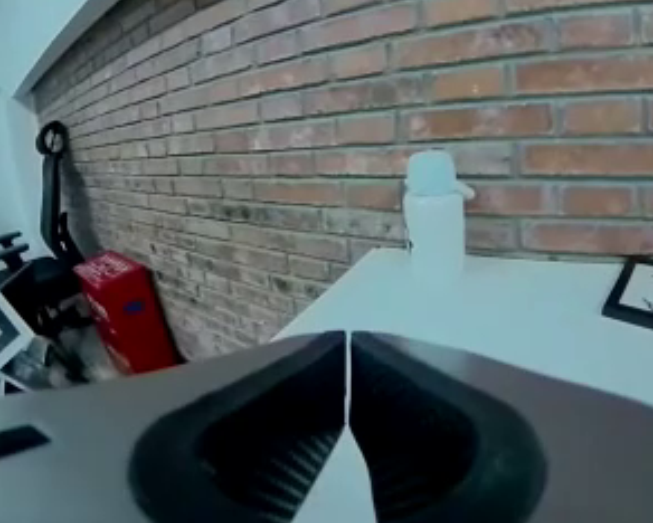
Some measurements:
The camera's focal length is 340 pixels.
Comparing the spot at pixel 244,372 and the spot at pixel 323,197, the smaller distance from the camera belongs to the spot at pixel 244,372.
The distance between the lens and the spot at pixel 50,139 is 1.443 m.
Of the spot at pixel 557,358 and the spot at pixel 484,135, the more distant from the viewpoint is the spot at pixel 484,135.
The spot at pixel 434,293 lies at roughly 0.464 m from the camera.
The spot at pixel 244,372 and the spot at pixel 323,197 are 0.569 m apart.
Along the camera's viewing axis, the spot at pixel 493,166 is 0.441 m out.
